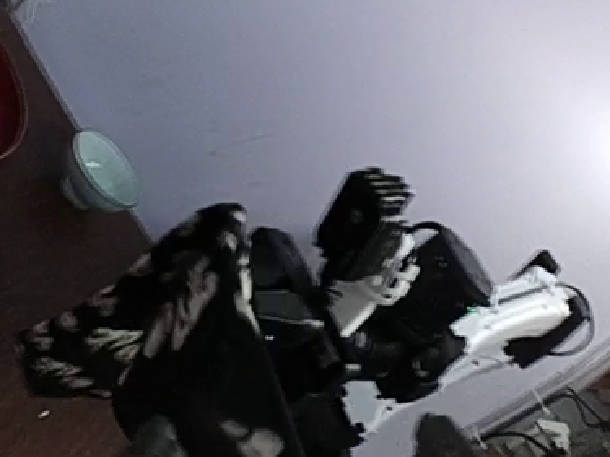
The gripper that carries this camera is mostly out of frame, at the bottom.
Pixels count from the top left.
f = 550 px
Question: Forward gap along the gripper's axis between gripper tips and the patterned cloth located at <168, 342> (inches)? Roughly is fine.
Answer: 4

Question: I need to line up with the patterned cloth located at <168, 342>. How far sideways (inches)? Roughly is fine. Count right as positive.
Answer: -2

